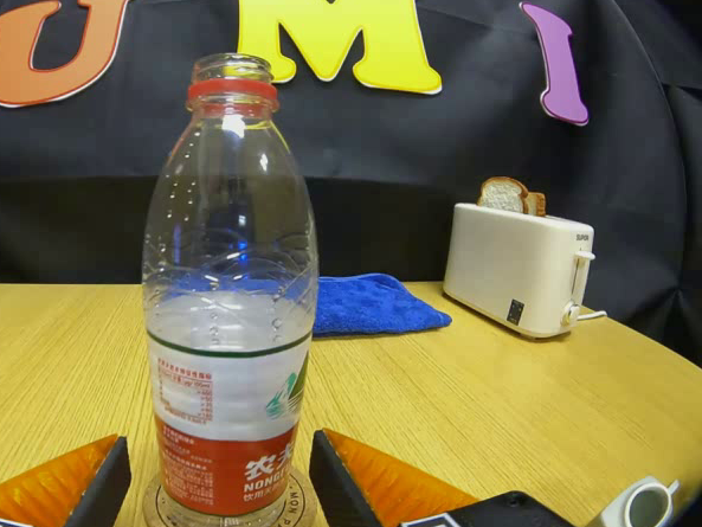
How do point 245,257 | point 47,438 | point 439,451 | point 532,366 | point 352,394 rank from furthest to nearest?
point 532,366 → point 352,394 → point 439,451 → point 47,438 → point 245,257

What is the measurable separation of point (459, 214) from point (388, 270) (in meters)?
0.141

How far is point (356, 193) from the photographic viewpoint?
0.499 meters

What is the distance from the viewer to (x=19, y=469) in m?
0.109

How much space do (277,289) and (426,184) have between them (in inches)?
18.55

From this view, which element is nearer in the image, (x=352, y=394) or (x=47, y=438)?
(x=47, y=438)

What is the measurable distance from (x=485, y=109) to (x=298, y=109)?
305mm

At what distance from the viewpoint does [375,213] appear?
51.8 centimetres

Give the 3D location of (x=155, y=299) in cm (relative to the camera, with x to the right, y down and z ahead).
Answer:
(-5.3, 1.1, 9.2)

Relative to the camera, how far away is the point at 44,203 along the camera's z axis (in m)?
0.390

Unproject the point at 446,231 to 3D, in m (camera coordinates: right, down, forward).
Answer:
(0.149, -0.055, 0.567)

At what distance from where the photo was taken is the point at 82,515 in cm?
6.0

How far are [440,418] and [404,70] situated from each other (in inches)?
19.81

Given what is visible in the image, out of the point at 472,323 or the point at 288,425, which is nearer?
the point at 288,425

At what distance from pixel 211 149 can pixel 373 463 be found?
0.125 m

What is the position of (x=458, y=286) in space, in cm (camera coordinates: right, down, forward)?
(14.7, 3.1, 49.8)

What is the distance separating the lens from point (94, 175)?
1.328 feet

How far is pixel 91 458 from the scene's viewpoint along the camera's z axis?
0.299ft

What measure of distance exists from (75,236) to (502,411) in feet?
1.801

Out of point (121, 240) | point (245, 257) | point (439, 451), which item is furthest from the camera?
point (121, 240)

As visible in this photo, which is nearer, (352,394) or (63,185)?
(352,394)

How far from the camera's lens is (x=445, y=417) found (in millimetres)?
243

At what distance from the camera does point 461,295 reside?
49.3 centimetres
